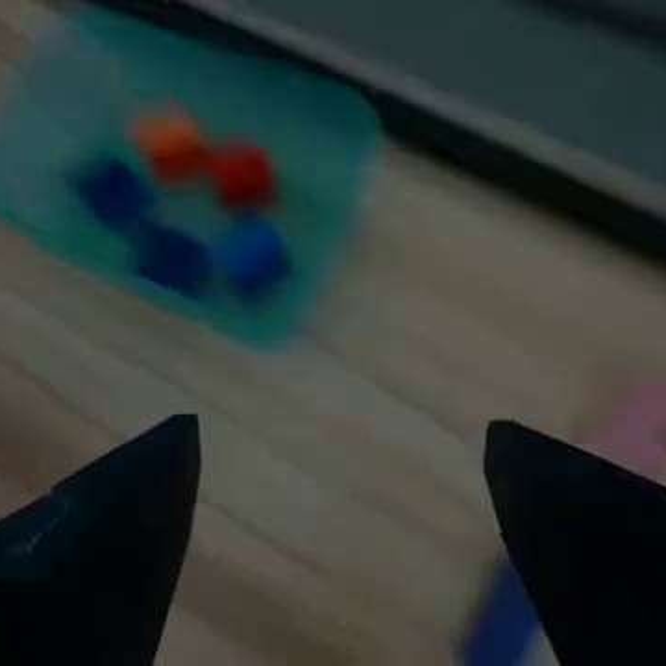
Question: is the orange block @ [165, 132] left of my fingertips?
A: No
B: Yes
Answer: B

Question: Looking at this photo, which direction (right or left) should the gripper shift to line up with the blue block @ [252, 252]?
A: left
B: right
Answer: A

Question: Taking the blue block @ [252, 252] as the starting point, is the orange block @ [165, 132] up or down in the frame?
A: up
B: down
Answer: A

Question: Which way should the gripper move sideways to get away from the red block @ [243, 172], left or right?
A: left
B: right
Answer: B

